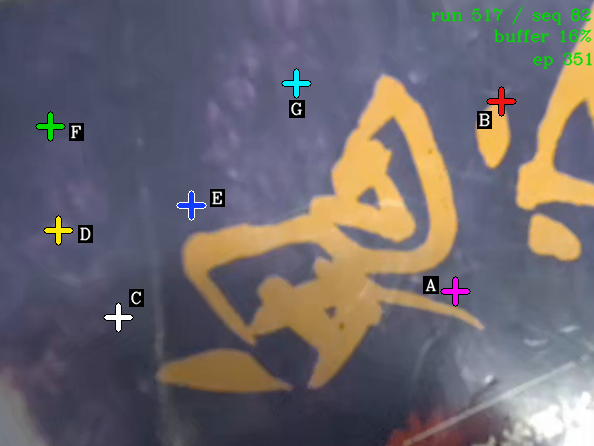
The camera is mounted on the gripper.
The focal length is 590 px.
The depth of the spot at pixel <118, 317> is 8.1 centimeters.
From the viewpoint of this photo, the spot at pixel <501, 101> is 8.4 centimeters away.
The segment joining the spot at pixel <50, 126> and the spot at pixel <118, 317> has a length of 2.4 centimeters.
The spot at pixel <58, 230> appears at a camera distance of 8.1 centimeters.
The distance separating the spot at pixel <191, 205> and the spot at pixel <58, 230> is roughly 1.6 centimeters.
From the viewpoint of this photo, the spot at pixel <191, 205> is 8.1 centimeters away.
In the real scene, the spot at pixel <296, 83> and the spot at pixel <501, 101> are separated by 3.0 centimeters, point to point.
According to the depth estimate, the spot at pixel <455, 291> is 8.3 centimeters from the camera.
